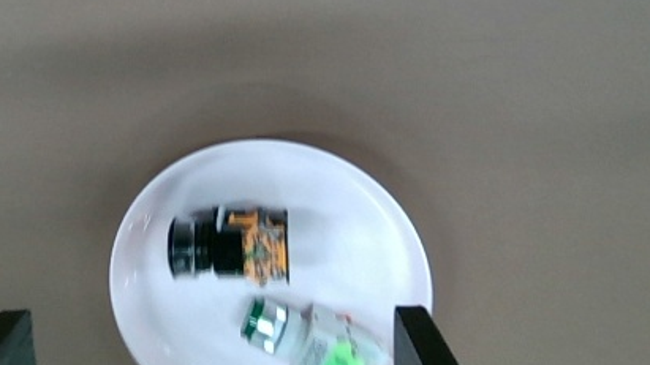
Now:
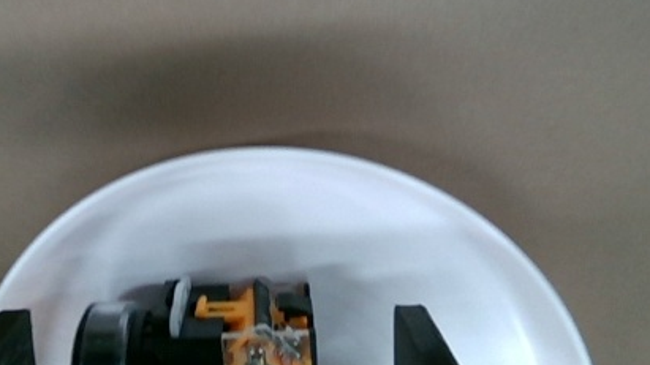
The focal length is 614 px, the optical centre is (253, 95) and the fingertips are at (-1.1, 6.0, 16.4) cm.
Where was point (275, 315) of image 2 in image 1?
[268, 223]
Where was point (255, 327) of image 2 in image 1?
[258, 227]
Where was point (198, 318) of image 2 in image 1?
[230, 224]
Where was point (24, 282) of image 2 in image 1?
[138, 208]
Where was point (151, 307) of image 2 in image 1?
[205, 219]
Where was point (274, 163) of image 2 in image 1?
[271, 147]
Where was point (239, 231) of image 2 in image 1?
[251, 181]
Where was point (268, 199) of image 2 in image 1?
[266, 165]
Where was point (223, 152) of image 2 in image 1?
[243, 141]
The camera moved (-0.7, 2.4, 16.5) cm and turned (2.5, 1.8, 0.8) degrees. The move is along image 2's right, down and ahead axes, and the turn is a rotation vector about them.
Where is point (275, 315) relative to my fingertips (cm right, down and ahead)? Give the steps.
In image 1: (268, 223)
Lens distortion: small
With the camera's turn undone = (268, 223) rotated by (-2.5, -1.8, -0.8) degrees = (251, 251)
Shift in y = 251 - 315 = -64 px
Pixels from centre = 251 - 95 = 156 px
Depth = (focal length × move down - pixels from centre × move ahead) / shift = (614 × 2.4 - 156 × 16.5) / (-64) = (1473.6 - 2574) / (-64) = -1100.4 / (-64) = 17.2 cm
Right of the camera = (x - centre x) × depth / focal length = (275 - 253) × 17.2 / 614 = 0.6 cm
Down from the camera = (y - centre y) × depth / focal length = (315 - 95) × 17.2 / 614 = 6.2 cm
Offset = (right, down, depth) - fingertips = (0.6, 6.2, 17.2) - (-1.1, 6.0, 16.4) = (1.7, 0.2, 0.8) cm
If I closed now, would that point be between the fingertips? maybe
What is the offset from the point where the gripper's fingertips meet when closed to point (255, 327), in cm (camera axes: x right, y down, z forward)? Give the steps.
In image 1: (258, 227)
Lens distortion: small
With the camera's turn undone = (258, 227) rotated by (-2.5, -1.8, -0.8) degrees = (241, 255)
Shift in y = 255 - 327 = -72 px
Pixels from centre = 255 - 95 = 160 px
Depth = (focal length × move down - pixels from centre × move ahead) / shift = (614 × 2.4 - 160 × 16.5) / (-72) = (1473.6 - 2640) / (-72) = -1166.4 / (-72) = 16.2 cm
Right of the camera = (x - centre x) × depth / focal length = (255 - 253) × 16.2 / 614 = 0.1 cm
Down from the camera = (y - centre y) × depth / focal length = (327 - 95) × 16.2 / 614 = 6.1 cm
Offset = (right, down, depth) - fingertips = (0.1, 6.1, 16.2) - (-1.1, 6.0, 16.4) = (1.2, 0.1, -0.2) cm
If I closed now, would that point be between the fingertips? yes
